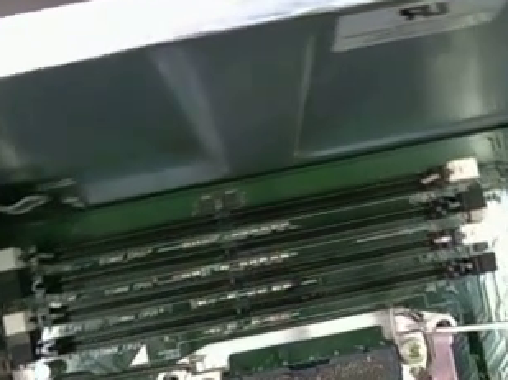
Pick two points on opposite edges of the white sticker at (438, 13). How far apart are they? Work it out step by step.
True size ≈ 3.0 cm
Opposite edges: (336, 33), (507, 1)
Size in pixels = √((507 − 336)² + (33 − 1)²) = 174 px
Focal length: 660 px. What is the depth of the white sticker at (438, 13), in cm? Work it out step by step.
Distance = focal length × true size / size in pixels = 660 × 3.0 / 174 = 11.4 cm
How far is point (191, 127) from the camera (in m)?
0.155
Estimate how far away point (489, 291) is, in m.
0.222
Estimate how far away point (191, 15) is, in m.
0.073
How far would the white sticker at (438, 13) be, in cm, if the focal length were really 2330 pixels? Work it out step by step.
Distance = focal length × true size / size in pixels = 2330 × 3.0 / 174 = 40.2 cm
